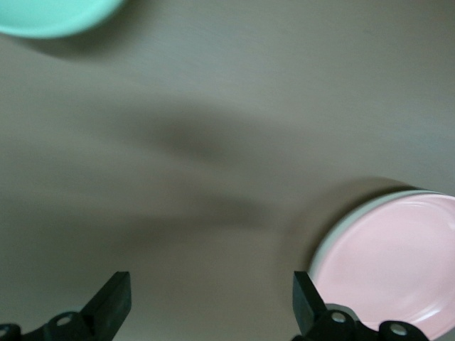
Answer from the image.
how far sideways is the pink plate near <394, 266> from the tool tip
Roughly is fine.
Something like 20 cm to the right.
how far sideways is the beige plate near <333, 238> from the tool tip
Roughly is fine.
Something like 12 cm to the right.
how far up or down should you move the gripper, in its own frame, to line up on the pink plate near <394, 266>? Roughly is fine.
You'd move 6 cm down.
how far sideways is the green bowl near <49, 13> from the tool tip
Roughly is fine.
Something like 11 cm to the left.
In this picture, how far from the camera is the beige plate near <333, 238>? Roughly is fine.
Somewhere near 29 cm.
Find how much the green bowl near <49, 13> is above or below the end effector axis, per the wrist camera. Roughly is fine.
Around 17 cm up, I think.
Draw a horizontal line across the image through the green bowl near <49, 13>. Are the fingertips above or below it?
In the image, the fingertips are below the green bowl near <49, 13>.
